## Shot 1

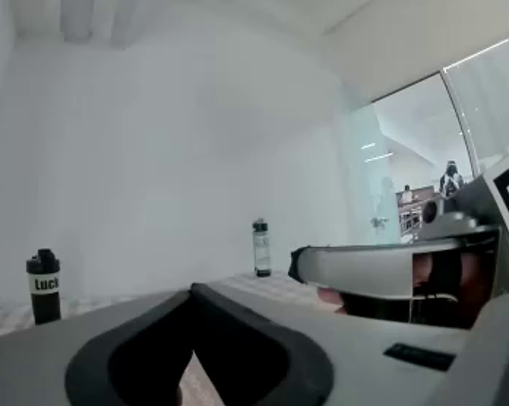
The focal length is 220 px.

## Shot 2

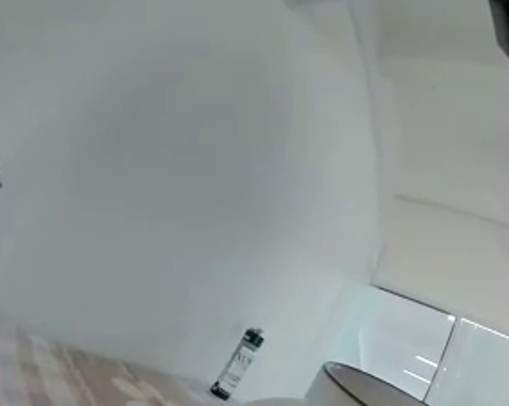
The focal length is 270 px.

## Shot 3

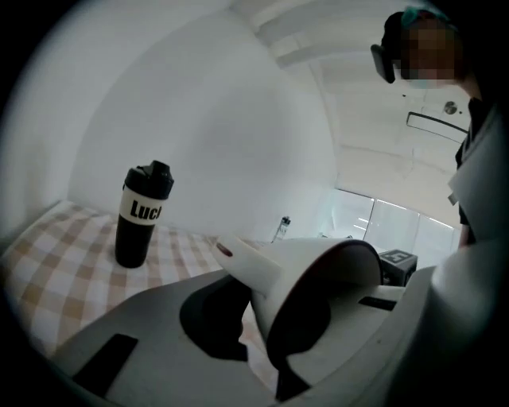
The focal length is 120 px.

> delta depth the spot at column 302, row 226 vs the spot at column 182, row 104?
3.9 ft
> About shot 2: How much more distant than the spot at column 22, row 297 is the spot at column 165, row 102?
0.7 ft
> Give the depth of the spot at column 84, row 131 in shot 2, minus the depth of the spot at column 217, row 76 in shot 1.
-2.3 ft
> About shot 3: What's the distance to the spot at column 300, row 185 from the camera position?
3.7 ft
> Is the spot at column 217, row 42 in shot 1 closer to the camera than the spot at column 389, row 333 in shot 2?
yep
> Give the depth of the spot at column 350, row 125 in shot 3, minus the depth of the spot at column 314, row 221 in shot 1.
1.1 ft
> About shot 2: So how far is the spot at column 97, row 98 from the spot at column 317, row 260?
4.0 ft
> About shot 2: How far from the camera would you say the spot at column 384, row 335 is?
8.5 ft
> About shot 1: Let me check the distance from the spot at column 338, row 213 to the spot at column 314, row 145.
1.8 ft
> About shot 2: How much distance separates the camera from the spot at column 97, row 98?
1.5 ft
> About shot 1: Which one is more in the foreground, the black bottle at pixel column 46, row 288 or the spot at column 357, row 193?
the black bottle at pixel column 46, row 288
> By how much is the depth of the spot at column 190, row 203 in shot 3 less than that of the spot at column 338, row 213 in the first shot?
4.2 ft
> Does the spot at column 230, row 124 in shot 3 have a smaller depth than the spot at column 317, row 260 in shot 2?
yep
